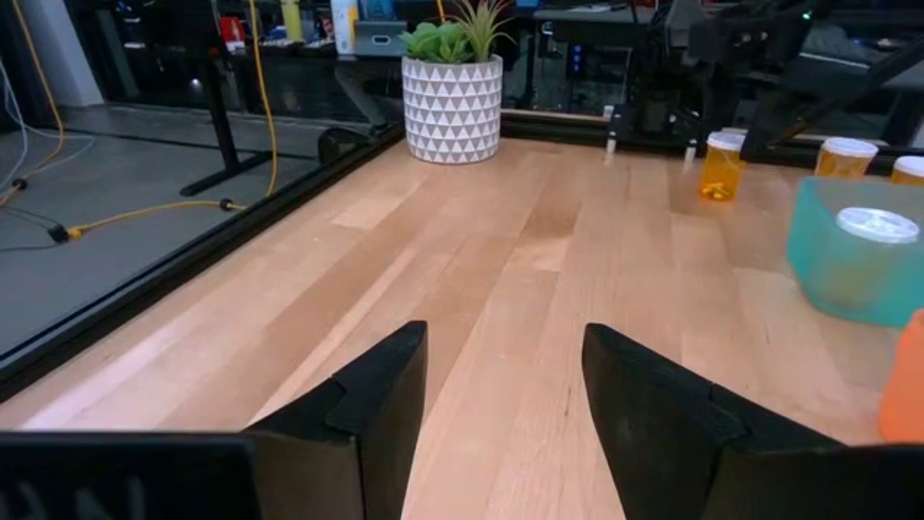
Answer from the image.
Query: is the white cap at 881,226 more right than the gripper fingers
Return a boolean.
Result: True
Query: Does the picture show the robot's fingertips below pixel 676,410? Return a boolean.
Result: False
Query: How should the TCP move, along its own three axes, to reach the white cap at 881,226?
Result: Right: 10.9 inches, down: 1.1 inches and forward: 8.4 inches
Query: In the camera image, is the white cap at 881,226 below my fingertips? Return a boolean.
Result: False
